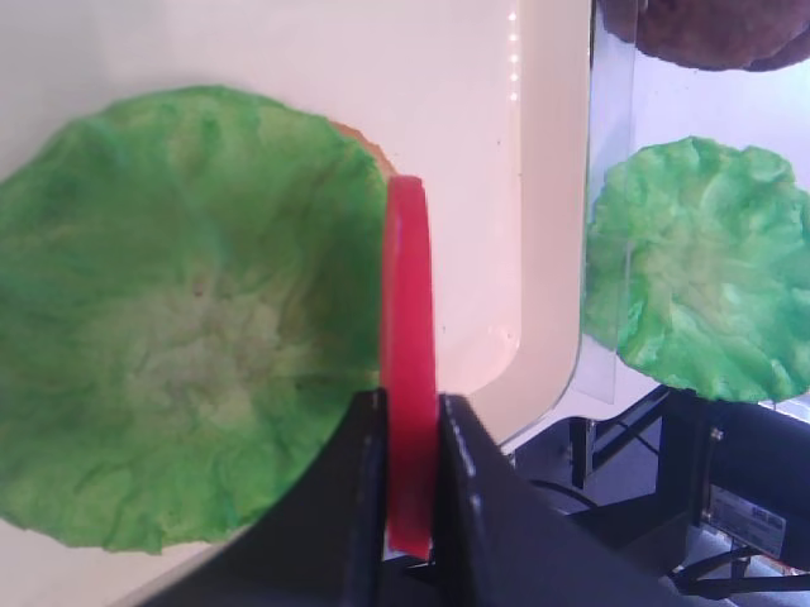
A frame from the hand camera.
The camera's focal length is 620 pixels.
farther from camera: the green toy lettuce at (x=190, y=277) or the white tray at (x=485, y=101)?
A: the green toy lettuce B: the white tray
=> B: the white tray
